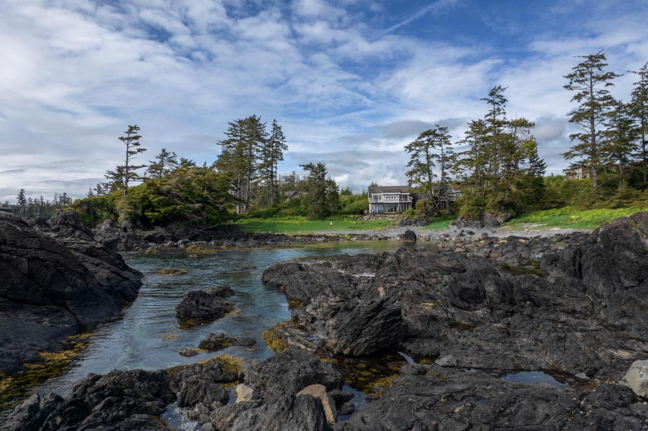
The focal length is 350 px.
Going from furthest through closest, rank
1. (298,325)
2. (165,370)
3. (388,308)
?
1. (298,325)
2. (388,308)
3. (165,370)

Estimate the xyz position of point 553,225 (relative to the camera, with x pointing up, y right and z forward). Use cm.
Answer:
(-134, 3101, 4728)

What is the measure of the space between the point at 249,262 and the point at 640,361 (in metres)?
29.9

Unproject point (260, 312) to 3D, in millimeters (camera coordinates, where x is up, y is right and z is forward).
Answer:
(-4676, -3064, 16844)

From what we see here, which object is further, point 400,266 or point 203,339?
point 400,266

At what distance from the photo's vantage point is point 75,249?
71.1 ft

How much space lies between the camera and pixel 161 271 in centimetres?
2852

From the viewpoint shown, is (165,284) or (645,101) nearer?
(165,284)

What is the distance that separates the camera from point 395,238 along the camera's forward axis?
55.8 m

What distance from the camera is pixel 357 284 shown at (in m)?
20.1

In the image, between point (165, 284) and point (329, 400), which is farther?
point (165, 284)

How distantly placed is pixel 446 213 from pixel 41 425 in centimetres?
7734

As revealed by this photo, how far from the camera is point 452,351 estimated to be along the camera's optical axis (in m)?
10.9

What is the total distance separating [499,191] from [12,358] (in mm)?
67395

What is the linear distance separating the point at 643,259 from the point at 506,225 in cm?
4602

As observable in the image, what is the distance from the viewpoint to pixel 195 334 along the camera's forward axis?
44.9ft

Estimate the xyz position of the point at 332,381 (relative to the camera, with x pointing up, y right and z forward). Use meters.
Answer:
(-4.30, 0.22, 9.05)

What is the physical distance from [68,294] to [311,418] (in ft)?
45.7

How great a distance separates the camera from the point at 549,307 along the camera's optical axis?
47.3 ft

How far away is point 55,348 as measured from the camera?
11.8 metres

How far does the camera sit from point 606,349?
10.0 metres

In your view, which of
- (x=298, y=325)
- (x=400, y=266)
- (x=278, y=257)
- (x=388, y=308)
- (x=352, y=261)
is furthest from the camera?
(x=278, y=257)

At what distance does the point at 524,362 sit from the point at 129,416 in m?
10.2
